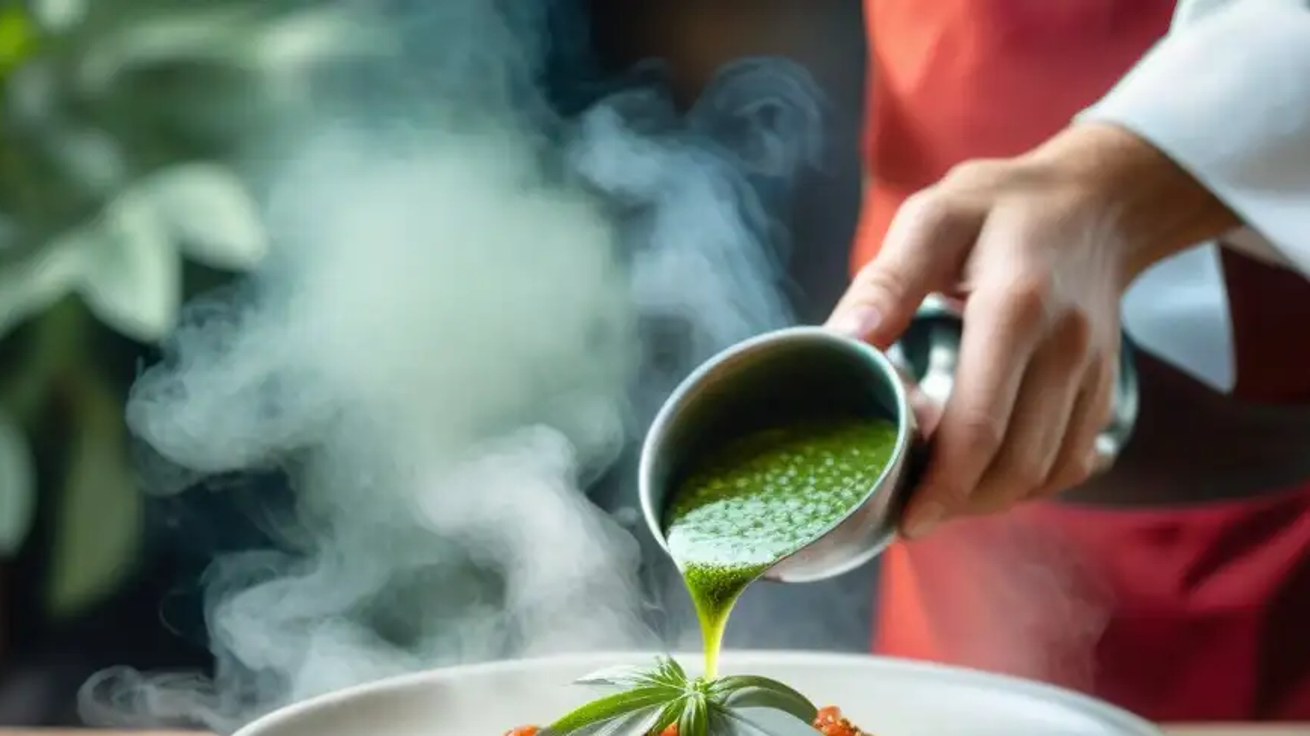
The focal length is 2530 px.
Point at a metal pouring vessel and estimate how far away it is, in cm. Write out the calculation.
Position in the image: (828, 392)
Endpoints: (642, 448), (1134, 374)
Apparent span = √((1134 − 642)² + (448 − 374)²) = 498 px
True span ≈ 14.3 cm
Distance from the camera = focal length × true span / apparent span = 2530 × 14.3 / 498 = 72.6 cm
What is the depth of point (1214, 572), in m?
1.006
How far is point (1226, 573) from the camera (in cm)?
100.2
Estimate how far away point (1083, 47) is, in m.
0.977
